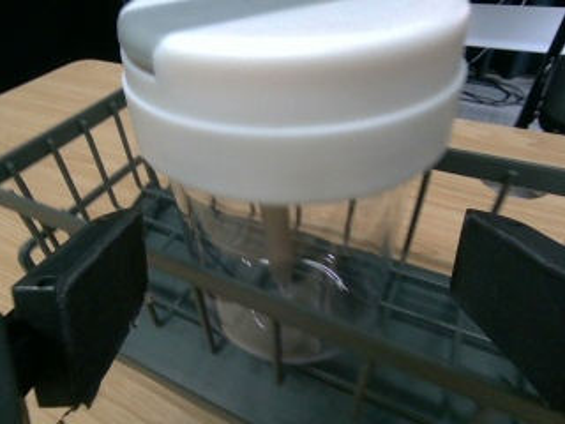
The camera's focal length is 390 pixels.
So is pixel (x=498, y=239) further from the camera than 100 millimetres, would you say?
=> Nope
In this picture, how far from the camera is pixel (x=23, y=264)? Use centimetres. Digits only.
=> 16.9
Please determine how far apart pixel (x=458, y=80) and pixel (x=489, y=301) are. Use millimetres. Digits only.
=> 47
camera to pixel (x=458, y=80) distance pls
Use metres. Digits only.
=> 0.081
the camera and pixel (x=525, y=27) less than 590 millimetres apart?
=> Nope
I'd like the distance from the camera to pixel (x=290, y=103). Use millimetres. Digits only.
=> 66
